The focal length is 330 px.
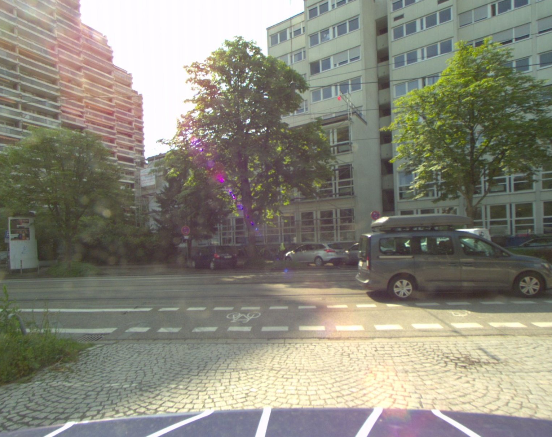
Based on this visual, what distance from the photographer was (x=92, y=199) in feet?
69.5

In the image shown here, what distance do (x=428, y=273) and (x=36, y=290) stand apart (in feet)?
49.2

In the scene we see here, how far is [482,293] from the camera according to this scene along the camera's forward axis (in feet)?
24.0

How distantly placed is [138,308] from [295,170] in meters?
13.5

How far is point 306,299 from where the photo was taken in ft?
28.4

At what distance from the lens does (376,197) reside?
30750 mm

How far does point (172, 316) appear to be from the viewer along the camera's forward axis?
7979 millimetres

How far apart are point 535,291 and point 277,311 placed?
6.84 meters

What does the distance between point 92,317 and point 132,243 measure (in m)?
19.6

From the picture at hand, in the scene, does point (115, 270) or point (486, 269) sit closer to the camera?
point (486, 269)

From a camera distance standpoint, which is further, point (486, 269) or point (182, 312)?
point (182, 312)

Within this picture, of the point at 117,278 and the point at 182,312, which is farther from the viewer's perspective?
the point at 117,278

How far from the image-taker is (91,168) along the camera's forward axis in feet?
74.5

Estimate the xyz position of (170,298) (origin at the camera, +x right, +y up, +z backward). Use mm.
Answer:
(-3432, -2589, -10422)

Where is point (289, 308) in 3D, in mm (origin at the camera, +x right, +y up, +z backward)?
(330, -2208, -7931)

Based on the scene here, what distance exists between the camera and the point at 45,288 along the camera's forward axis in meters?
14.0

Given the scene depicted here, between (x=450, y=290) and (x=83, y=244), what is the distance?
1102 inches

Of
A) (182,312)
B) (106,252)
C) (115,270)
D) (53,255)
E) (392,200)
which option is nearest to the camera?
(182,312)

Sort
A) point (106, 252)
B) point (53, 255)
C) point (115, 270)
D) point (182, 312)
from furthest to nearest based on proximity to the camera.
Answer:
point (53, 255) → point (106, 252) → point (115, 270) → point (182, 312)

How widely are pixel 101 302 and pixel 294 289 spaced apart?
6.10m

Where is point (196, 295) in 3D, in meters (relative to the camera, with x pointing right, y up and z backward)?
(-2.68, -2.59, -10.78)

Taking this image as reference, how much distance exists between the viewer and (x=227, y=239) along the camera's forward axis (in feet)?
110

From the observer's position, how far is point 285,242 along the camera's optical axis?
27944 millimetres
